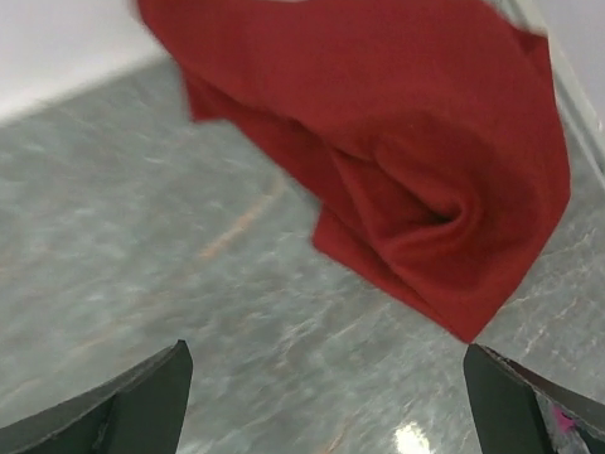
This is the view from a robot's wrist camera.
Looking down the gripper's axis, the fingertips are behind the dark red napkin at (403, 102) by 0.204 meters.
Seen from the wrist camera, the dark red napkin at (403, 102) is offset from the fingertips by 0.047 meters right.
